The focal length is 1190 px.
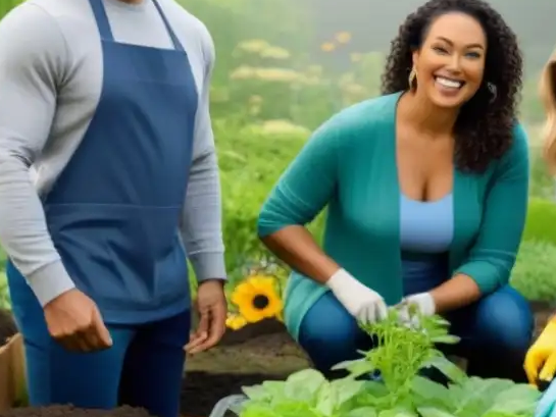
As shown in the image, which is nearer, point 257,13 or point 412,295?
point 412,295

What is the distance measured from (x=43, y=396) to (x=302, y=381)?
2.06 ft

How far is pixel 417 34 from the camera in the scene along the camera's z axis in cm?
277

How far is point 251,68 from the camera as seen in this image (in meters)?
5.94

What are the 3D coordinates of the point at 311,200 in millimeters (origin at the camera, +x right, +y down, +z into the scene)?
(80, -19, 2813)

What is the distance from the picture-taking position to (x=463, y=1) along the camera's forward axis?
2724 millimetres

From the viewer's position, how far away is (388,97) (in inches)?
111

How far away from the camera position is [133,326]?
262 cm

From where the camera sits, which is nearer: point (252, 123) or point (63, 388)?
point (63, 388)

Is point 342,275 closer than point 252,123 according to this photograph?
Yes

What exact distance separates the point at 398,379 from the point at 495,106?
0.80m

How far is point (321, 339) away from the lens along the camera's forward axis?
2.74 m

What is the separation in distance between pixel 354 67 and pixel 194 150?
322 cm

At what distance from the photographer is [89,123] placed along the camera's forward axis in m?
2.53

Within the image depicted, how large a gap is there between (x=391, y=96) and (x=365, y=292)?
0.50 meters

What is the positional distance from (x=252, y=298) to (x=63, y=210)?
4.93ft

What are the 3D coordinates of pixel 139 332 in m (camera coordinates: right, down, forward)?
(-0.31, 0.28, 2.72)

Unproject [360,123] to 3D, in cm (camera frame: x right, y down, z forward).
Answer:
(19, -20, 275)

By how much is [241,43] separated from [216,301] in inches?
133

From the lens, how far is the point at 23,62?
243cm

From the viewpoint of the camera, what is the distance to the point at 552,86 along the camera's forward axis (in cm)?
261
